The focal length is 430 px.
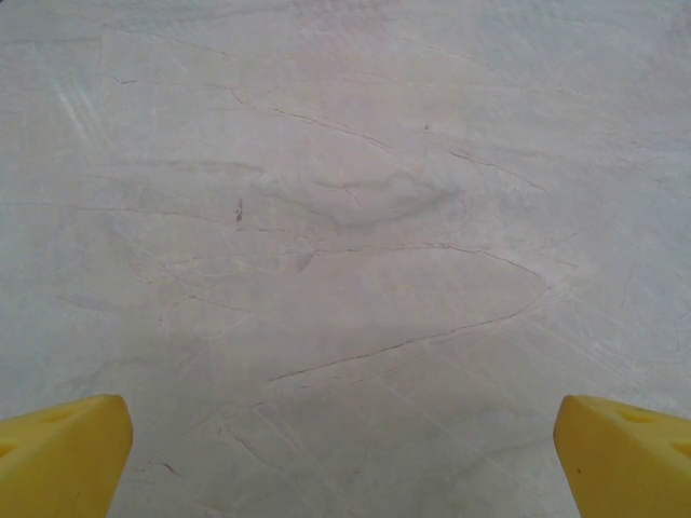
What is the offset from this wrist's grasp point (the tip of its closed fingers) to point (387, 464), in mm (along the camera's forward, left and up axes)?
(40, -14, -29)

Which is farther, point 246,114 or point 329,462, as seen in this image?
point 246,114

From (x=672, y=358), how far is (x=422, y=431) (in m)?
0.099

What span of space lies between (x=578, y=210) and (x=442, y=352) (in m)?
0.104

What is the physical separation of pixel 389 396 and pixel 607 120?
21.2 cm

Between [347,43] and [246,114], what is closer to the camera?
[246,114]

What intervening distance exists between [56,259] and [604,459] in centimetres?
19.9

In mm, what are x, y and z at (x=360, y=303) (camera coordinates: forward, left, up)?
(167, -8, -17)

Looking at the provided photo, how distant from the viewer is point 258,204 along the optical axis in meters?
0.198

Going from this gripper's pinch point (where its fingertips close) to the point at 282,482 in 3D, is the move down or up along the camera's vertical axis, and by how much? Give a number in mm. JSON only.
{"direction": "down", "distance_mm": 33}

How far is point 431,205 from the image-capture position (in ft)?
0.656

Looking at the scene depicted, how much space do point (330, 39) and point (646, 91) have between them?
0.206 meters

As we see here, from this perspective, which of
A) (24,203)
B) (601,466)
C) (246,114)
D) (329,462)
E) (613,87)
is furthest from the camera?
(613,87)

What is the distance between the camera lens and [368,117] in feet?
0.789

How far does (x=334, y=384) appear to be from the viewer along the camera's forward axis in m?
0.147

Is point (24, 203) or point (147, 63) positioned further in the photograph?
point (147, 63)

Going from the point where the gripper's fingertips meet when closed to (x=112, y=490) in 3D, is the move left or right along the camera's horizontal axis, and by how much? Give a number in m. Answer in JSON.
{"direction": "left", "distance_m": 0.049}

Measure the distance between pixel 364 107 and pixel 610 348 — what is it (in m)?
0.174

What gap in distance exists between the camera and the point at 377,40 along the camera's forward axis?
0.964 ft

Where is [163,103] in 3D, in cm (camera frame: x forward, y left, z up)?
(24.6, 10.3, 9.2)

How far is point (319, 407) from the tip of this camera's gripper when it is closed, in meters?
0.052

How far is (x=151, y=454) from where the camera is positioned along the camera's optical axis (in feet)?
0.436

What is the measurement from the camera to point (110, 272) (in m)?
0.174

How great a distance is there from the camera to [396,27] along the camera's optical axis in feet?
1.005

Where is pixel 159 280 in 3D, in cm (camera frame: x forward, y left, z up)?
(17.2, 7.3, -0.8)

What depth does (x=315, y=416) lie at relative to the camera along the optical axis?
0.141m

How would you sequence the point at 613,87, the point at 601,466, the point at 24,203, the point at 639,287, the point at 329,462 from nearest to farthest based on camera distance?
the point at 601,466 < the point at 329,462 < the point at 639,287 < the point at 24,203 < the point at 613,87
